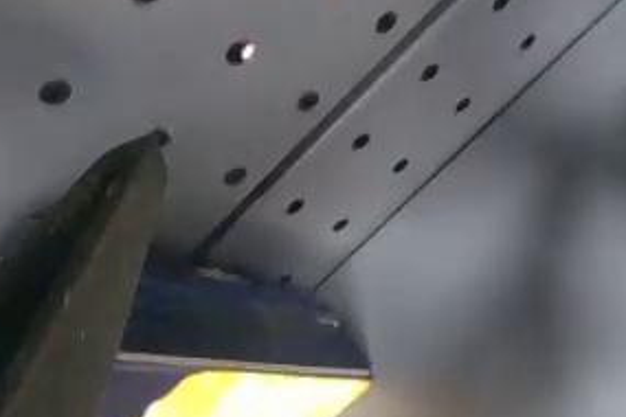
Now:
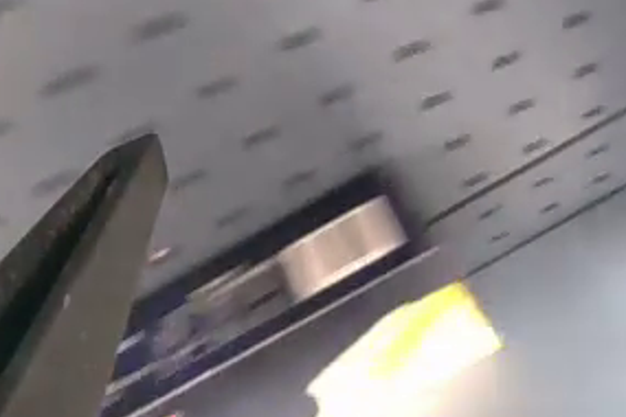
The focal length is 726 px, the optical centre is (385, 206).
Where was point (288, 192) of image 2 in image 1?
out of view
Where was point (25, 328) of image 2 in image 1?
on the gripper
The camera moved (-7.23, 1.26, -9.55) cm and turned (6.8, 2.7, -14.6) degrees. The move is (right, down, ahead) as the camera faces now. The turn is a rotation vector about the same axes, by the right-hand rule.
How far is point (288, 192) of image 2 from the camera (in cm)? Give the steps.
Match in image 1: out of view, so can't triangulate
Depth by eye ≈ 23.5 cm
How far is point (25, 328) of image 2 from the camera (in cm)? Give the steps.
Match in image 1: it moves with the camera, so can't triangulate
Depth by eye ≈ 8.4 cm
